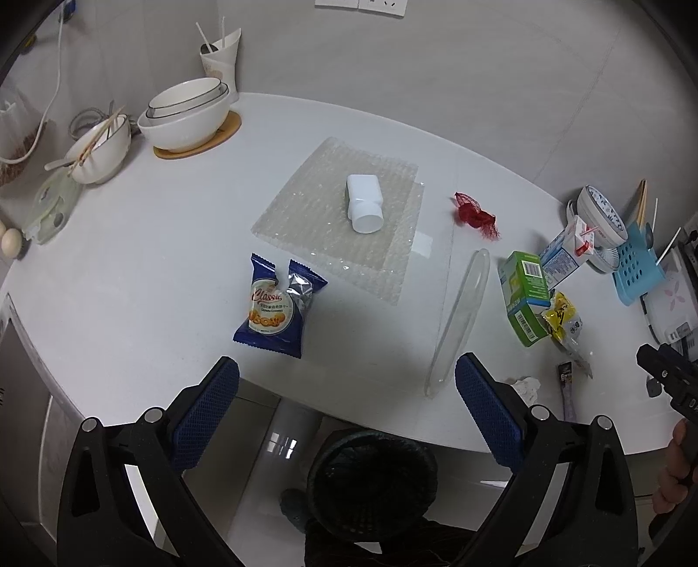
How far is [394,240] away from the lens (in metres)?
0.328

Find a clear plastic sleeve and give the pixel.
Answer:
[458, 322]

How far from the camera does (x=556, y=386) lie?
26.1 centimetres

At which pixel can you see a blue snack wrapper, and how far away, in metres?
(273, 305), 0.248 metres

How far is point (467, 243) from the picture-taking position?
347 millimetres

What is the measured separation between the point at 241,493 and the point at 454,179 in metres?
1.109

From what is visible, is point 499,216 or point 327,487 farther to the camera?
point 327,487

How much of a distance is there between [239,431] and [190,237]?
0.412 meters

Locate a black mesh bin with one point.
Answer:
[371,479]

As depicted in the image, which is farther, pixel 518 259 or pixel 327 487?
pixel 327 487

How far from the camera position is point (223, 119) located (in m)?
0.374

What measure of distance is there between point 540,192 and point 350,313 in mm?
535

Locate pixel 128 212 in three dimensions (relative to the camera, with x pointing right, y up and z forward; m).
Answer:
(-0.339, 0.115, 0.303)

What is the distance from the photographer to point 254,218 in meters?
0.319

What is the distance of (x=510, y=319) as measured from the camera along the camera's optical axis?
29.5cm

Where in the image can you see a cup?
(220,57)

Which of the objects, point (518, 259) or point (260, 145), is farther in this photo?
point (260, 145)

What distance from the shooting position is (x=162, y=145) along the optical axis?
324 mm

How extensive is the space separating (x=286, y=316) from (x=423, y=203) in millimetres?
260

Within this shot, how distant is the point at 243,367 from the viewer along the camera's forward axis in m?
0.236

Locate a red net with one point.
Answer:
(475, 215)

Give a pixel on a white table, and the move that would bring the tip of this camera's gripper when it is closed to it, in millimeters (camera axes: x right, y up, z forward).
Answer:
(130, 279), offset (-270, 44, 126)

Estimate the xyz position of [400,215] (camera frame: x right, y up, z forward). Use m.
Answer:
(0.073, 0.097, 0.351)
